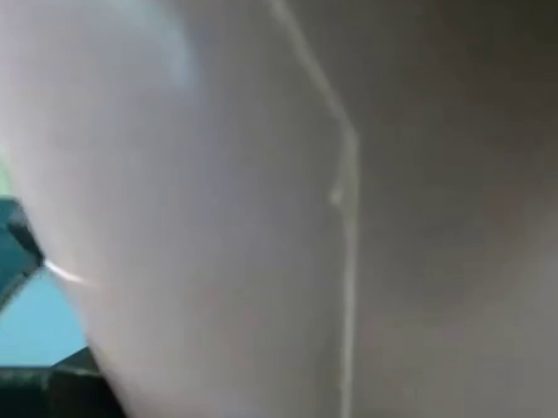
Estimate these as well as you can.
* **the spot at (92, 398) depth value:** 4.1 cm
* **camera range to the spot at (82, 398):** 3.9 cm
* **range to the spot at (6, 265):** 41.4 cm
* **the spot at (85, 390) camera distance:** 4.0 cm
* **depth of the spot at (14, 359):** 30.8 cm
